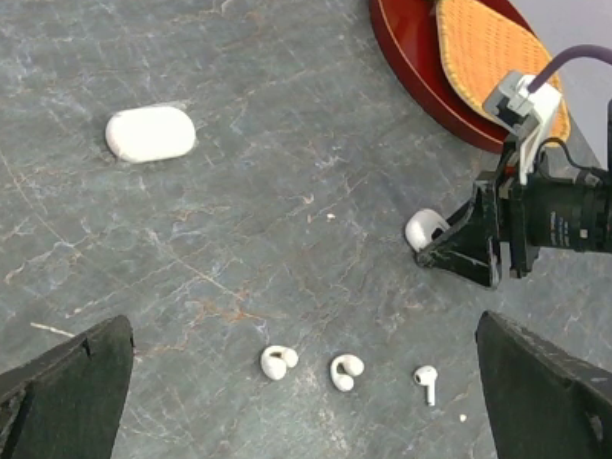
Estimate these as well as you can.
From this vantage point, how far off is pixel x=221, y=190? It's 47.1 centimetres away.
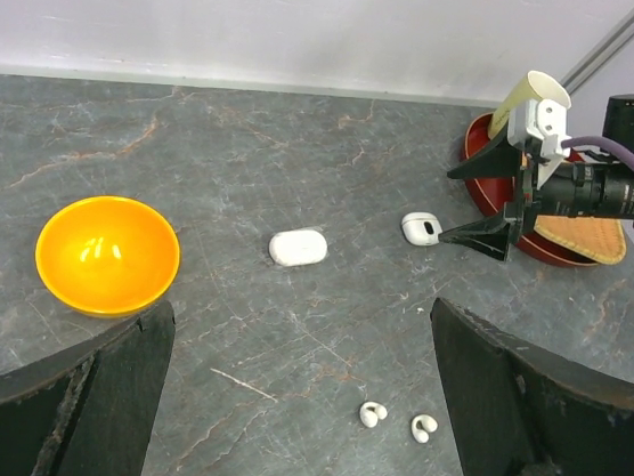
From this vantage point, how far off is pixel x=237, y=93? It's 60.9 centimetres away.
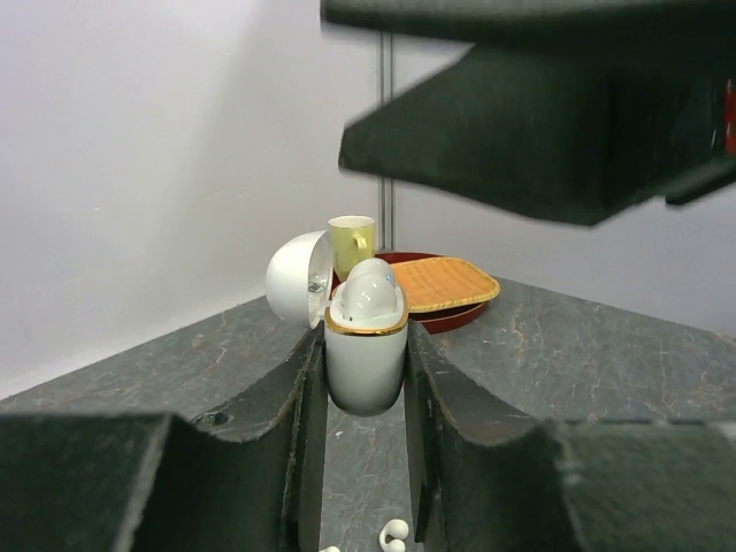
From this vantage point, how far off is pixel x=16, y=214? It's 53.4 centimetres away.
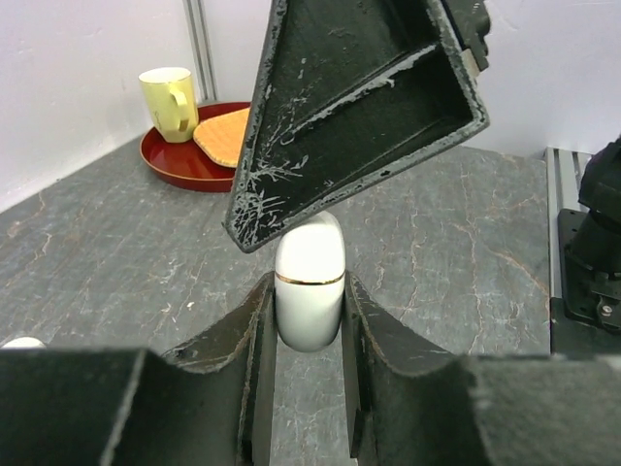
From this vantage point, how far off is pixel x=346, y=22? It's 9.8 centimetres away.
